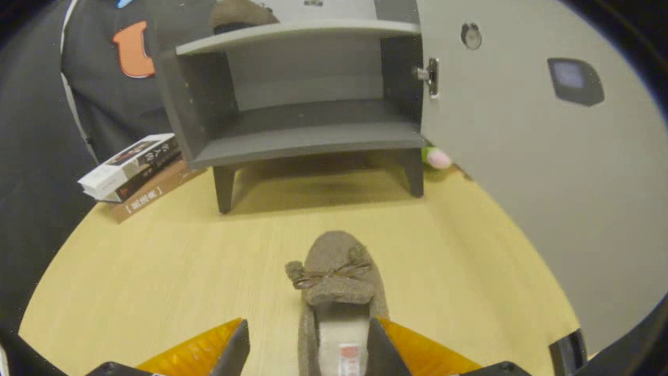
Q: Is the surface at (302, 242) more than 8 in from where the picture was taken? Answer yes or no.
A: Yes.
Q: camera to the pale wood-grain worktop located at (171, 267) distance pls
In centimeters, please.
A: About 31.2 cm.
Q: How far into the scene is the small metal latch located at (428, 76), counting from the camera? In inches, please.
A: About 11.3 in.
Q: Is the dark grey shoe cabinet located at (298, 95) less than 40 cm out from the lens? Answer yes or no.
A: No.
